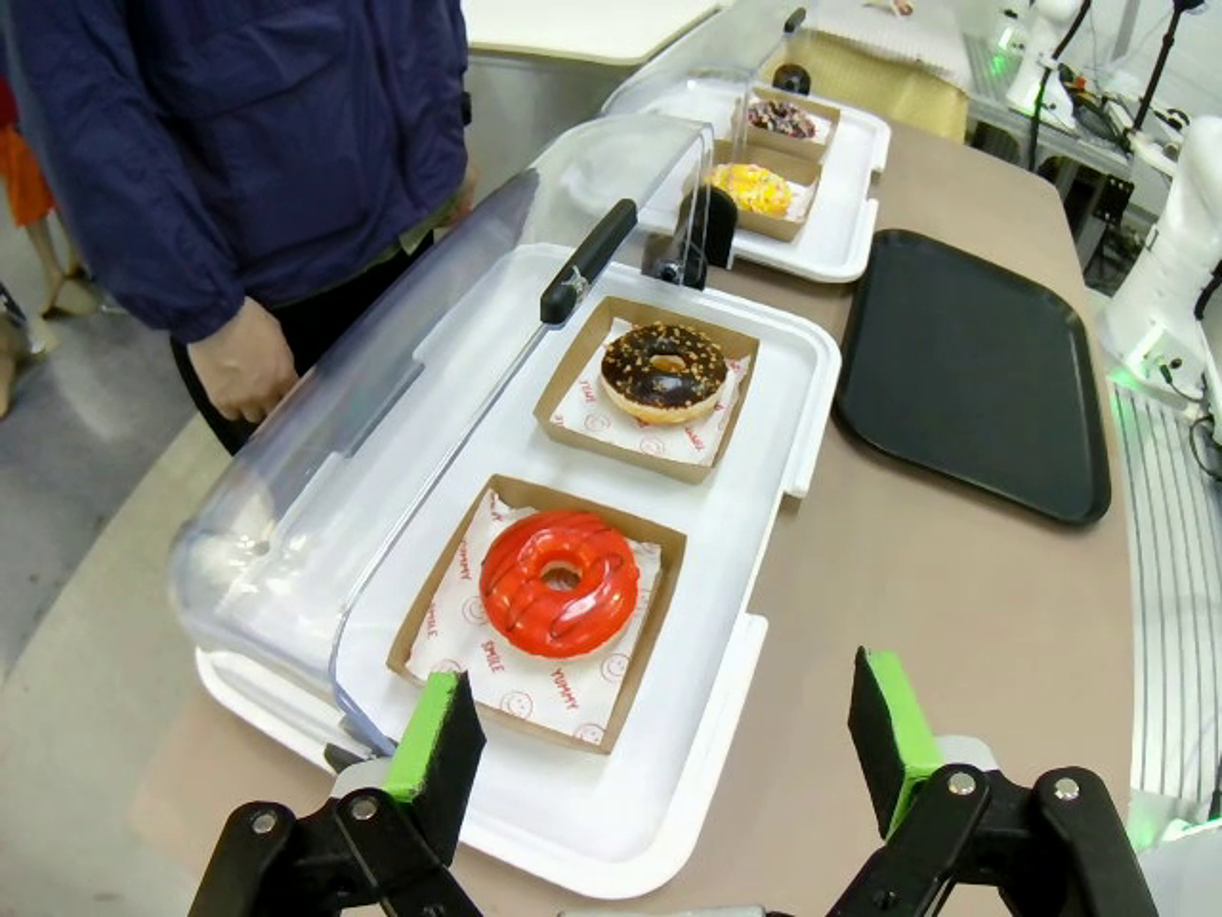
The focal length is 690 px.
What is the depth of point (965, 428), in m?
0.528
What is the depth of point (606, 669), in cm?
38.8
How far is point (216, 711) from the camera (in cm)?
36.0
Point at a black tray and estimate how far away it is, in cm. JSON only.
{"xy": [965, 381], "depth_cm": 56.4}
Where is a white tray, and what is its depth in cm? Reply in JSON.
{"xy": [604, 826], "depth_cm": 33.1}
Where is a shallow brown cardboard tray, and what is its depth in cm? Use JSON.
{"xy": [736, 344], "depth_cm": 53.8}
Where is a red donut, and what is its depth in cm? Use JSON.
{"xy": [554, 619], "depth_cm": 36.7}
